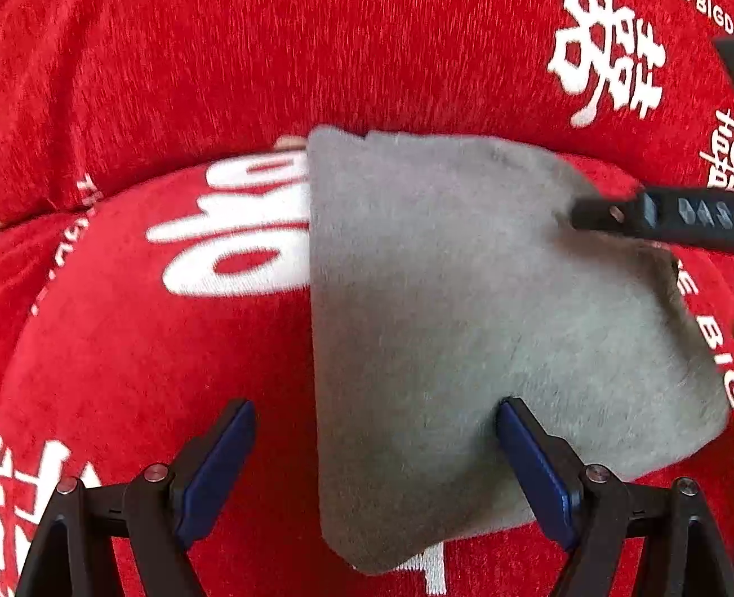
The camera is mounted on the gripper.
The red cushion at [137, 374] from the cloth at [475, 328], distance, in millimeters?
179 mm

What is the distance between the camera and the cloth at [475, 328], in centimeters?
13.5 cm

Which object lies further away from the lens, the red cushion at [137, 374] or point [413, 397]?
the red cushion at [137, 374]

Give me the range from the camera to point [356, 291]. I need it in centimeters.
15.3 cm

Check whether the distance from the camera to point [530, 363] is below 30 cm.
yep

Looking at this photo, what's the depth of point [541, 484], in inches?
2.8 in

